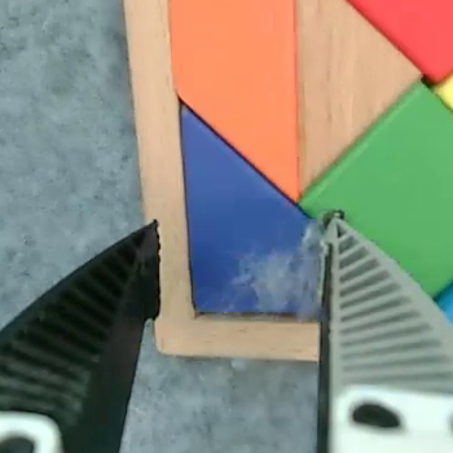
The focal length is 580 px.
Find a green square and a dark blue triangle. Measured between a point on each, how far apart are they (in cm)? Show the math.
Green square: pixel (426, 189), depth ≈ 11.7 cm
Dark blue triangle: pixel (232, 220), depth ≈ 12.9 cm
Offset in the image plane ≈ 3.9 cm
Depth offset = 12.9 - 11.7 = 1.2 cm
Total distance = sqrt(offset in the image plane^2 + depth offset^2) = sqrt(3.9^2 + 1.2^2) = 4.1 cm
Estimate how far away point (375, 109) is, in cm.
11.6
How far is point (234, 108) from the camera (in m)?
0.122
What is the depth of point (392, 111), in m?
0.116
